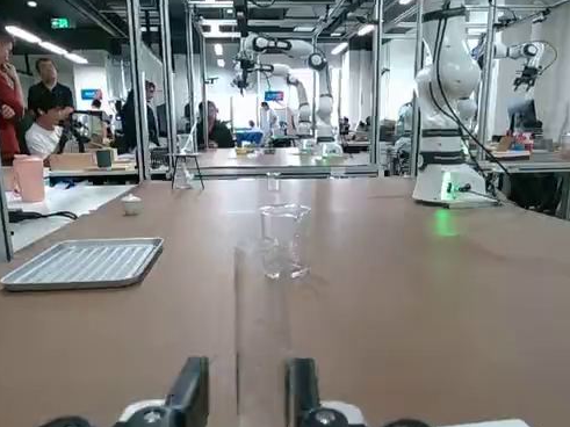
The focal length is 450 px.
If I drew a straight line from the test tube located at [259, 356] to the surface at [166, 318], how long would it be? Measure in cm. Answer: 42.0cm
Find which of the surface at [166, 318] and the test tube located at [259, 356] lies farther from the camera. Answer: The surface at [166, 318]
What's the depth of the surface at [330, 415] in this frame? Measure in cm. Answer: 10.4cm
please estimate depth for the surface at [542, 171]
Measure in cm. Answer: 272.7cm
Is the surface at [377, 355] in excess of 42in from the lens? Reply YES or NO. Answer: NO
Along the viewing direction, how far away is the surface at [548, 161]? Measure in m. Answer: 2.866m
